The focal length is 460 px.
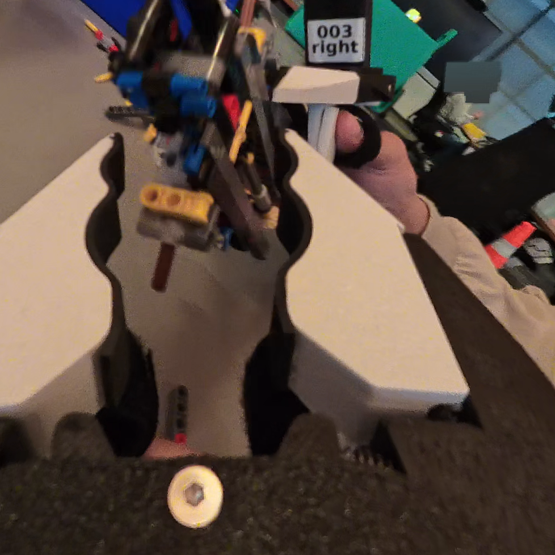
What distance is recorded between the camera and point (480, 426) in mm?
71

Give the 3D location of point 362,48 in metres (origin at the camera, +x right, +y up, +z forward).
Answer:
(0.058, 0.161, 0.303)

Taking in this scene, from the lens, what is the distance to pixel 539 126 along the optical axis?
142.4cm

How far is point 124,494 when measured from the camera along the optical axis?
2.13 inches

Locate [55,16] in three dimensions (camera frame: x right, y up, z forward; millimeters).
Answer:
(-220, 259, 382)

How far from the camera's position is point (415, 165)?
4939 mm

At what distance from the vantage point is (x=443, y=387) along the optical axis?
0.243 feet

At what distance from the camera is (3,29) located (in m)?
0.310

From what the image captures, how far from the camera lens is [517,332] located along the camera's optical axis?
0.446 meters

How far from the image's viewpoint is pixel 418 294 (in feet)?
0.284

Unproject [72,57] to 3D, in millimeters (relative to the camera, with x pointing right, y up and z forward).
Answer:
(-187, 202, 361)

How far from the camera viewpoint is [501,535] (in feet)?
0.201
